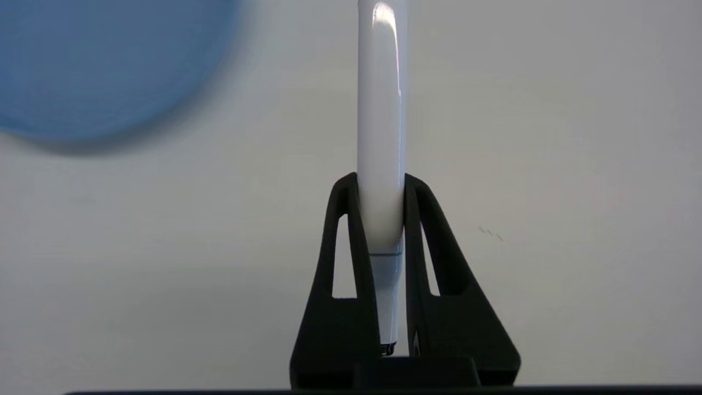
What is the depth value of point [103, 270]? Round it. Looks like 22cm.
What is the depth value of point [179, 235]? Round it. Looks like 22cm.
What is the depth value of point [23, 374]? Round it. Looks like 21cm.
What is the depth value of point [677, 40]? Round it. Looks like 25cm.
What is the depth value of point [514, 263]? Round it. Looks like 22cm.
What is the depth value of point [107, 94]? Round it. Looks like 22cm.
